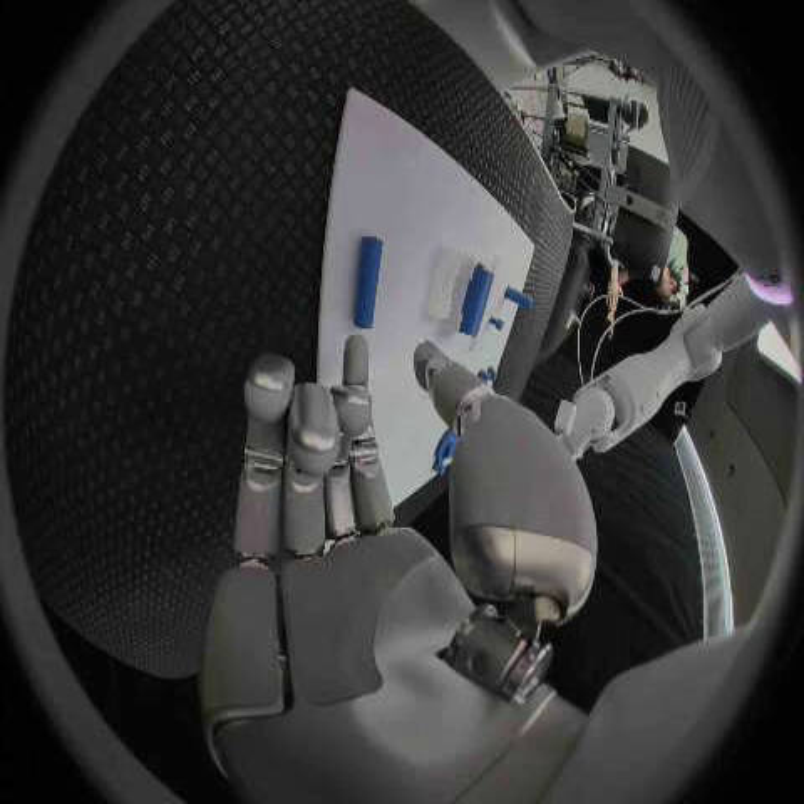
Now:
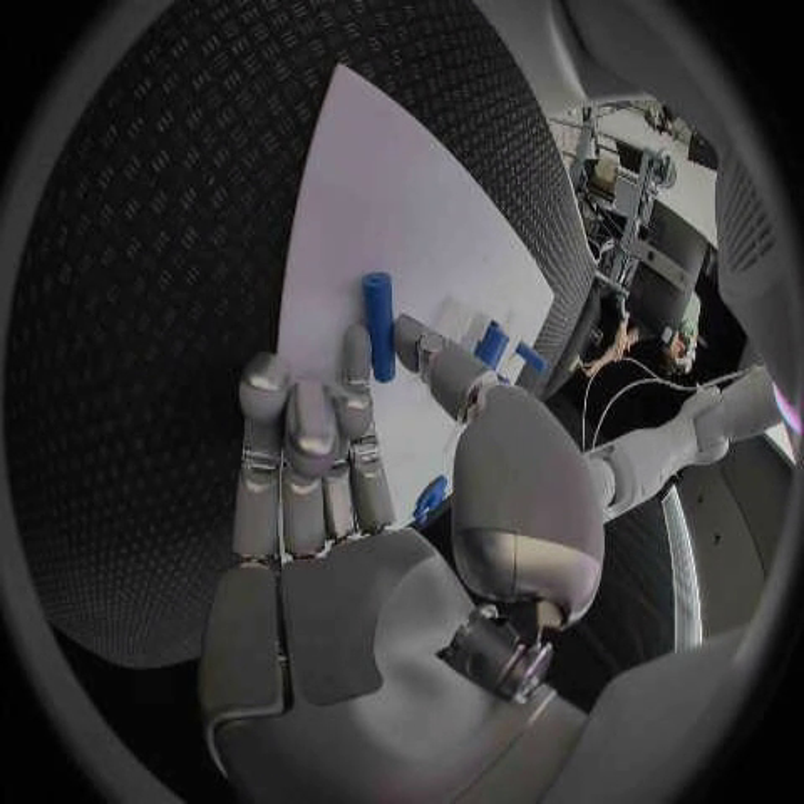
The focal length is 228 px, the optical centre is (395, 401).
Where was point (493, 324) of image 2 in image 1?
[479, 265]
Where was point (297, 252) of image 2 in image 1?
[333, 217]
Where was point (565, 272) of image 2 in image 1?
[541, 223]
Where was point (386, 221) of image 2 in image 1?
[389, 193]
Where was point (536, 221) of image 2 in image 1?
[505, 181]
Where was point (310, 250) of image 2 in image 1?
[342, 216]
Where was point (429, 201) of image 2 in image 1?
[417, 176]
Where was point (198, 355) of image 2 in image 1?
[261, 298]
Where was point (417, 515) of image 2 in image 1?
[437, 465]
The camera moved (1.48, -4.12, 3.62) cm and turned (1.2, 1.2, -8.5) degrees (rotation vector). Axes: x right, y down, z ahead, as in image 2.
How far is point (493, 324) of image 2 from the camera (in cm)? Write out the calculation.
In image 1: (479, 265)
Lens distortion: too large to triangulate
Depth by eye ≈ 17.3 cm
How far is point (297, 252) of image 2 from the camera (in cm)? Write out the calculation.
In image 1: (333, 217)
Lens distortion: too large to triangulate
Depth by eye ≈ 8.3 cm
